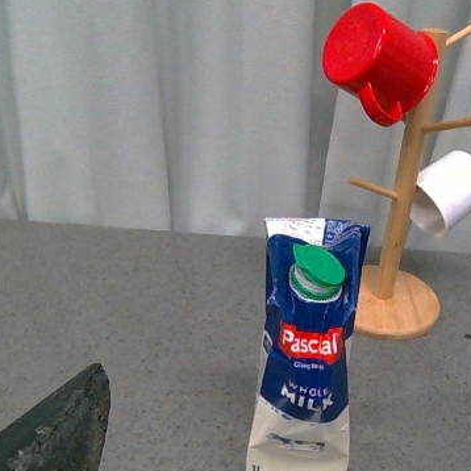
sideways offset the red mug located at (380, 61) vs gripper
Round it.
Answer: Close to 7 cm right.
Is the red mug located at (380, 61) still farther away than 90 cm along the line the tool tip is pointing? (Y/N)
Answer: N
